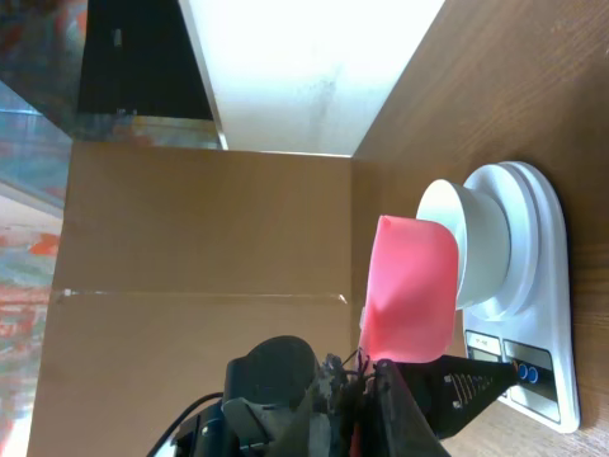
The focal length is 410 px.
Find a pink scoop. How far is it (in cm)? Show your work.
Location: (409, 323)
Edges: (402, 361), (421, 221)
Size in pixels = √((421 - 402)² + (361 - 221)²) = 141 px
Real size ≈ 3.8 cm
Distance from the camera = focal length × real size / size in pixels = 410 × 3.8 / 141 = 11.0 cm
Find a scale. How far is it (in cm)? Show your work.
Location: (515, 324)
Edges: (506, 162), (524, 413)
Size in pixels = √((524 - 506)² + (413 - 162)²) = 252 px
Real size ≈ 21.4 cm
Distance from the camera = focal length × real size / size in pixels = 410 × 21.4 / 252 = 34.8 cm
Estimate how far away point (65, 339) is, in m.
1.004
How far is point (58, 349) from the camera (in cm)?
99.6
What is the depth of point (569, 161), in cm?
33.1
